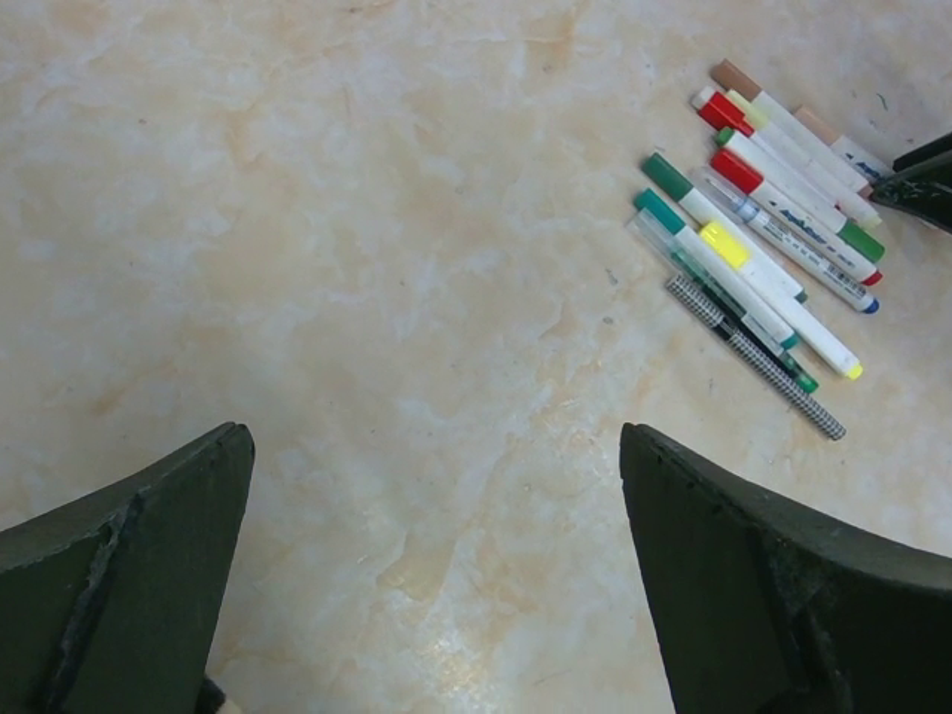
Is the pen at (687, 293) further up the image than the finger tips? Yes.
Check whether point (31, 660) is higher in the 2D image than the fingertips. No.
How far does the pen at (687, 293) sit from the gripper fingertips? I estimate 259mm.
